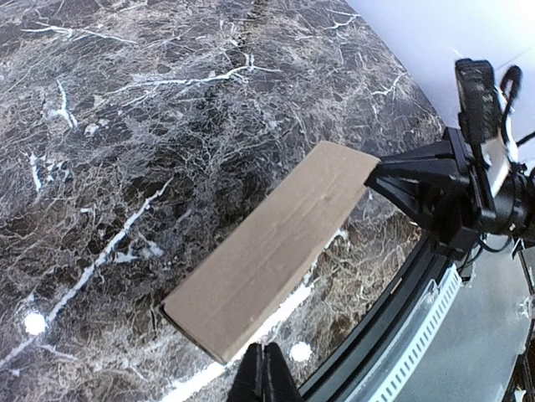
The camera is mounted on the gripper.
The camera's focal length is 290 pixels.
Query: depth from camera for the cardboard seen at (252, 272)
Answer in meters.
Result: 0.168
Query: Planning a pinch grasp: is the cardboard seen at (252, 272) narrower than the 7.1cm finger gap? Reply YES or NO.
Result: YES.
